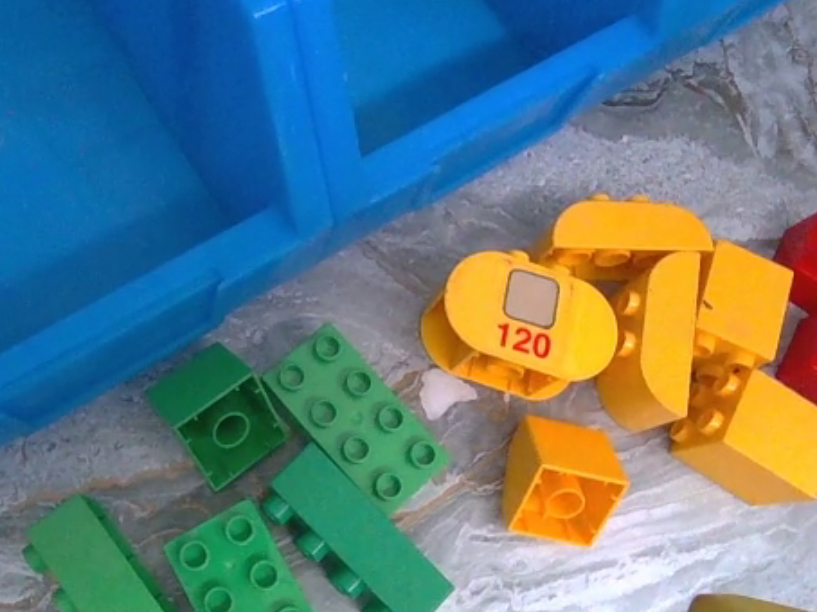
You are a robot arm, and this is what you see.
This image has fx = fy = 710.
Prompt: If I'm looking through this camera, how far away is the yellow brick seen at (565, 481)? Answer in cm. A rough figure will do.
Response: Maybe 24 cm.

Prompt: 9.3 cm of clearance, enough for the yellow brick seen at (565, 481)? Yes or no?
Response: yes

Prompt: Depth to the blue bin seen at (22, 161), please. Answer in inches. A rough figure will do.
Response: Maybe 10 in.

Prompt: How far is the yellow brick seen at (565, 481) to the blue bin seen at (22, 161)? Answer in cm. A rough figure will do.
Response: The distance is about 23 cm.

